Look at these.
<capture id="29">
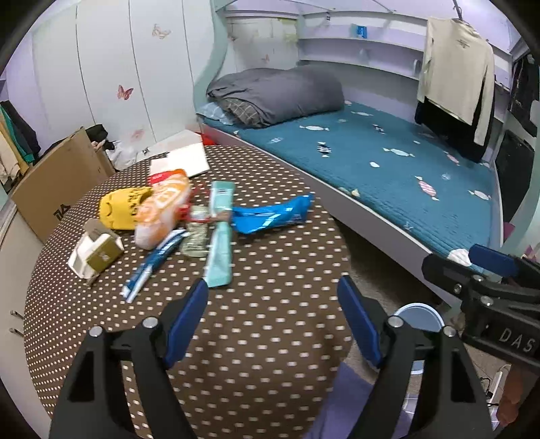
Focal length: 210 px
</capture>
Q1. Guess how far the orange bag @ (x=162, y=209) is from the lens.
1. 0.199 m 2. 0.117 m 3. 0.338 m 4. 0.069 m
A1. 1.

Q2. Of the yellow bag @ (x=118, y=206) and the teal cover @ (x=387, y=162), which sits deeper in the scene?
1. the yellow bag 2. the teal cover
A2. 2.

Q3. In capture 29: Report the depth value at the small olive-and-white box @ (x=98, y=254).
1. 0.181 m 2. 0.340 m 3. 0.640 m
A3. 1.

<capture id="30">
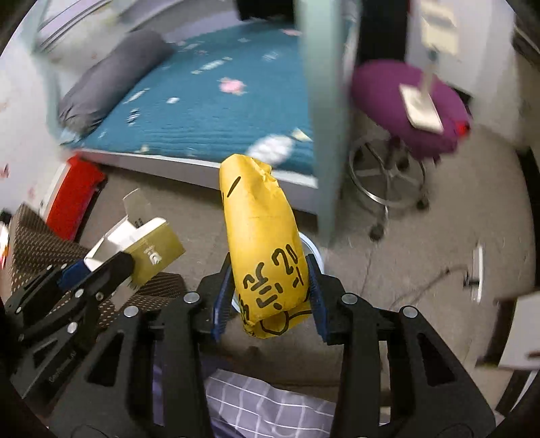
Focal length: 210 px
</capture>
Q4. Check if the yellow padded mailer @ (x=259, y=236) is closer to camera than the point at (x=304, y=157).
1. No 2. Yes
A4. 2.

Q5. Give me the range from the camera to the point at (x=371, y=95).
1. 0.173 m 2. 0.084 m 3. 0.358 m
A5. 3.

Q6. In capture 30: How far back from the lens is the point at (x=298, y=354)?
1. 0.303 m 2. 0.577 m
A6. 2.

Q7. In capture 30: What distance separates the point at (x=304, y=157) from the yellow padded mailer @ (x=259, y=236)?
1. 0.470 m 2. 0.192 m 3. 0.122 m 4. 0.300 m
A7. 4.

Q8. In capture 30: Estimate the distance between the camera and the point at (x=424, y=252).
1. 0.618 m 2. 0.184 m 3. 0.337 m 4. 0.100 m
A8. 1.

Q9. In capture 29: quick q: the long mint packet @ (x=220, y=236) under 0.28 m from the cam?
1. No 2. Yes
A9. 2.

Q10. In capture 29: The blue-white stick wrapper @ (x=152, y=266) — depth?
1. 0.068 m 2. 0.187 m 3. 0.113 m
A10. 2.

